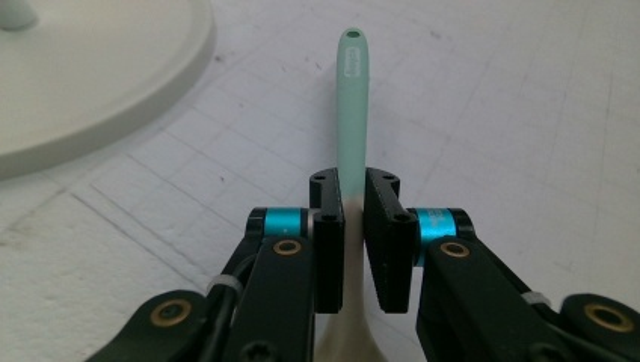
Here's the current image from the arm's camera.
As the crow flies, the point at column 40, row 281 to the handle @ column 352, row 97 is 12.7 cm.
Going straight from the point at column 510, row 222 to the point at column 41, row 27 covers 25.9 cm.
Checking the handle @ column 352, row 97 against the point at column 509, row 186, the farther from the camera turns out to be the point at column 509, row 186.
The distance from the camera to the point at column 299, row 128 is 16.4 cm.
Looking through the camera, the point at column 40, row 281 is about 11.2 cm away.
Measured from the camera, the point at column 203, row 53 is 18.2 cm away.
